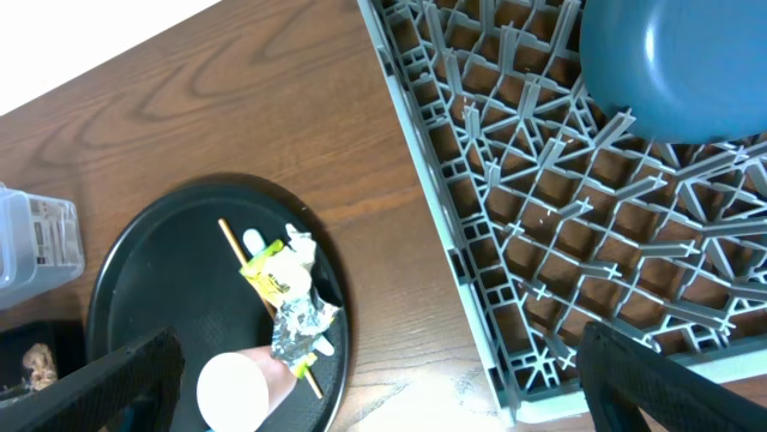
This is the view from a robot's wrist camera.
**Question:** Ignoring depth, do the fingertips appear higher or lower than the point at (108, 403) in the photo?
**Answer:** The fingertips are higher in the photo.

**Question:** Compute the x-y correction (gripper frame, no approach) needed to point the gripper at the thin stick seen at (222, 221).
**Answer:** Move the gripper 196 mm left and 135 mm down.

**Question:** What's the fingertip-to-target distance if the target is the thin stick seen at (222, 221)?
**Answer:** 429 mm away.

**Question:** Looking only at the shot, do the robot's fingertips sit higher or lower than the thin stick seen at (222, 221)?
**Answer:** In the shot, the robot's fingertips appear lower than the thin stick seen at (222, 221).

